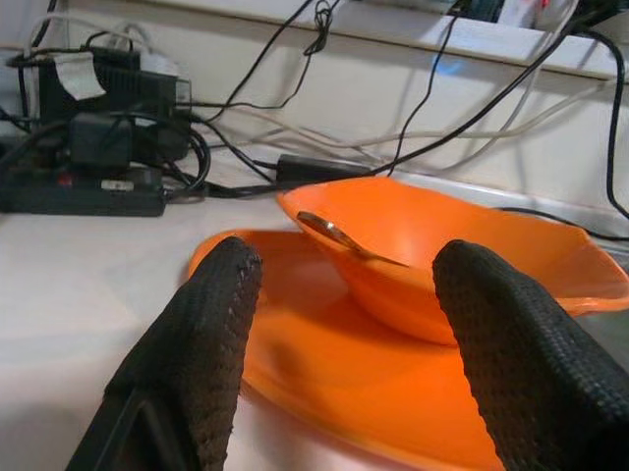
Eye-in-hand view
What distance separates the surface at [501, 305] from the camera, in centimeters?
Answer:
The camera is 7 centimeters from the surface at [501, 305].
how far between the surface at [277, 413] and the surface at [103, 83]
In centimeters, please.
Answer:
Approximately 48 centimeters.
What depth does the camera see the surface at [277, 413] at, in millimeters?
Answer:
About 163 millimeters.
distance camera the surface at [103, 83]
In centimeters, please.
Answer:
The depth is 48 centimeters.
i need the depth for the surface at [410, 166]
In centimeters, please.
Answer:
It's about 58 centimeters away.
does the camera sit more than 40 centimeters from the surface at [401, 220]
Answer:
no
